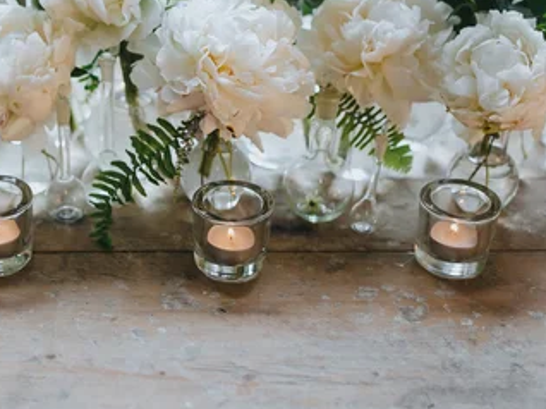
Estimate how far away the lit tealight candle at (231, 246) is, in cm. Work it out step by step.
Edge pixels: (206, 240), (256, 240)
True size ~ 5.7 cm
Apparent size = 256 - 206 = 50 px
Focal length ~ 960 px
Distance from the camera = focal length * true size / apparent size = 960 * 5.7 / 50 = 109.4 cm
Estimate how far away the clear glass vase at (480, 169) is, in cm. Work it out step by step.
Edge pixels: (454, 156), (517, 192)
True size ~ 9.3 cm
Apparent size = sqrt((517 - 454)**2 + (192 - 156)**2) = 73 px
Distance from the camera = focal length * true size / apparent size = 960 * 9.3 / 73 = 122.3 cm
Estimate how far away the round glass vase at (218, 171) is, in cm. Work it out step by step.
Edge pixels: (178, 181), (249, 161)
True size ~ 9.0 cm
Apparent size = sqrt((249 - 178)**2 + (181 - 161)**2) = 74 px
Distance from the camera = focal length * true size / apparent size = 960 * 9.0 / 74 = 116.8 cm
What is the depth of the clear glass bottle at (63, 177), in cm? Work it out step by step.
Edge pixels: (66, 97), (66, 224)
True size ~ 16.1 cm
Apparent size = 224 - 97 = 127 px
Distance from the camera = focal length * true size / apparent size = 960 * 16.1 / 127 = 121.7 cm
